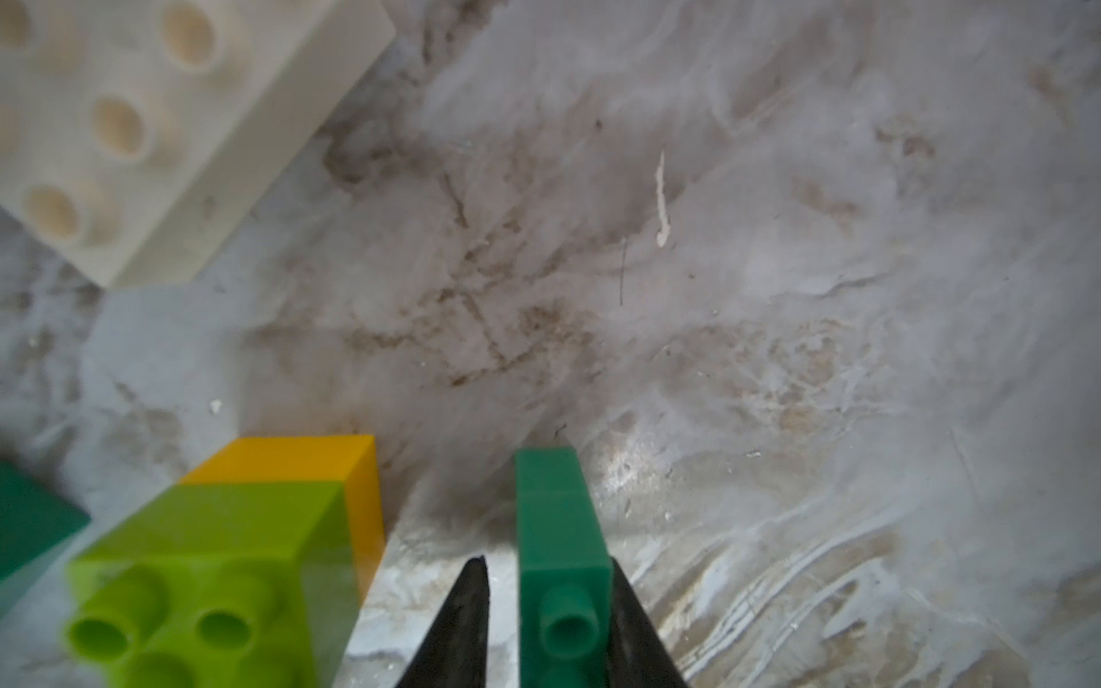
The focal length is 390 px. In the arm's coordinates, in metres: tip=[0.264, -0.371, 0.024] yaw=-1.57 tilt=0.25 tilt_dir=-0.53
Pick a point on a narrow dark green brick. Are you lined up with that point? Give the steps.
Narrow dark green brick: pixel (563, 550)
Where the gripper would land: (539, 544)
Gap right in the picture ≈ 0.000 m
Gap up in the picture ≈ 0.027 m
Picture right, in the arm's axes = (cos(yaw), sin(yaw)) = (cos(-1.57), sin(-1.57)) = (0.001, -1.000)
Picture up, in the arm's axes = (-sin(yaw), cos(yaw)) = (1.000, 0.001)
Move = gap right · picture right + gap up · picture up = 0.000 · (0.001, -1.000) + 0.027 · (1.000, 0.001) = (0.027, 0.000) m
New position = tip + move = (0.264, -0.371) + (0.027, 0.000) = (0.291, -0.371) m
Distance to move = √(0.027² + 0.000²) = 0.027 m
Lined up (within 0.02 m)? 0.027 ≥ 0.02, so no
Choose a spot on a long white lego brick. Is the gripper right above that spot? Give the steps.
Long white lego brick: pixel (162, 101)
Where the gripper would land: (539, 544)
Gap right in the picture ≈ -0.058 m
Gap up in the picture ≈ 0.093 m
Picture right, in the arm's axes = (cos(yaw), sin(yaw)) = (cos(-1.57), sin(-1.57)) = (0.001, -1.000)
Picture up, in the arm's axes = (-sin(yaw), cos(yaw)) = (1.000, 0.001)
Move = gap right · picture right + gap up · picture up = -0.058 · (0.001, -1.000) + 0.093 · (1.000, 0.001) = (0.093, 0.058) m
New position = tip + move = (0.264, -0.371) + (0.093, 0.058) = (0.357, -0.313) m
Distance to move = √(0.093² + 0.058²) = 0.110 m
Lined up (within 0.02 m)? 0.110 ≥ 0.02, so no
